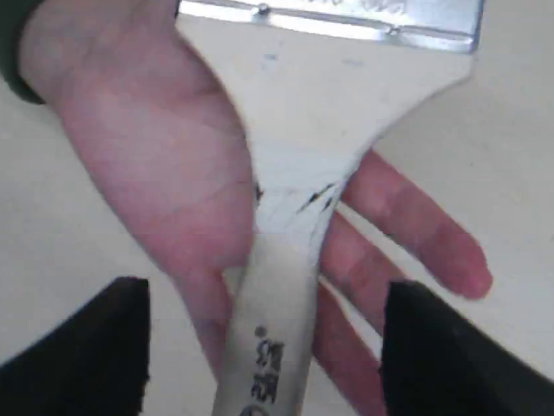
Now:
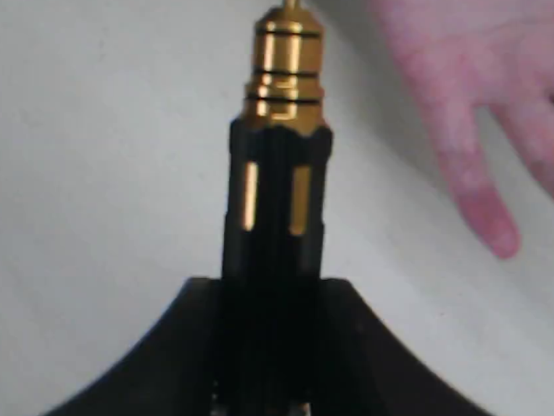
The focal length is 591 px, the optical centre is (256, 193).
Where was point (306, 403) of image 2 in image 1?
on the gripper
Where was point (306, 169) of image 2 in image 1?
moved
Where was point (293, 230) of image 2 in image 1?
moved
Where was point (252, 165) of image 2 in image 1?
moved
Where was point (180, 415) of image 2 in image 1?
on the gripper
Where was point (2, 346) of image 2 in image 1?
out of view
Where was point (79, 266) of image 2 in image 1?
out of view
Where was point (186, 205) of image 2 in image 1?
out of view
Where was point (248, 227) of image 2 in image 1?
moved
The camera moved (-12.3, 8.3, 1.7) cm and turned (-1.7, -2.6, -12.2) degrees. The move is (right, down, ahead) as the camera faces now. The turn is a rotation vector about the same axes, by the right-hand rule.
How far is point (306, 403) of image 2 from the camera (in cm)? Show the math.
Same point in image 1: it moves with the camera, so can't triangulate
Estimated depth ≈ 7.2 cm
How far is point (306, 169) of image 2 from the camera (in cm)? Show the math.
Same point in image 1: it moved, so can't triangulate
Estimated depth ≈ 10.3 cm
